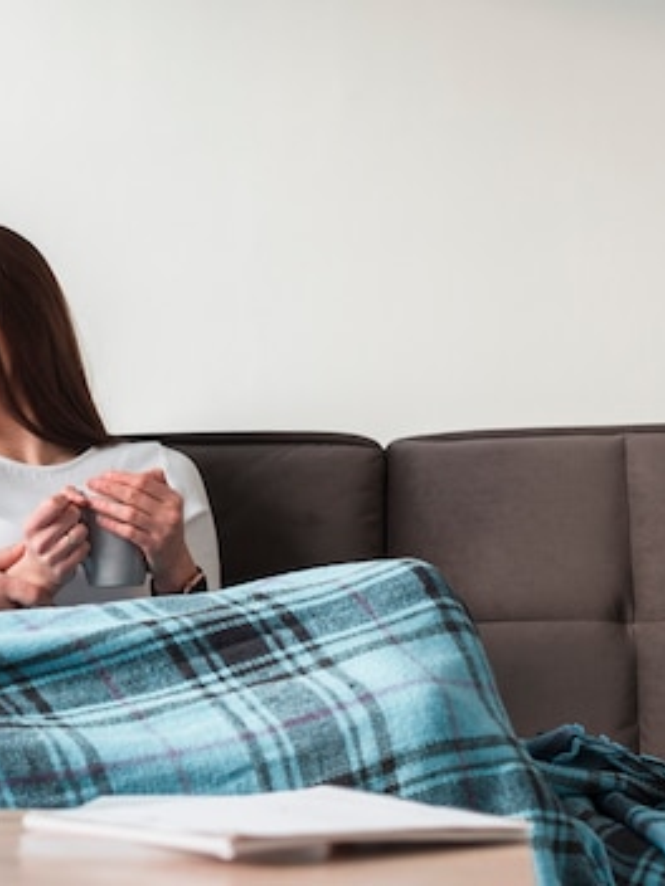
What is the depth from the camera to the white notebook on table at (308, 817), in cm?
100.4
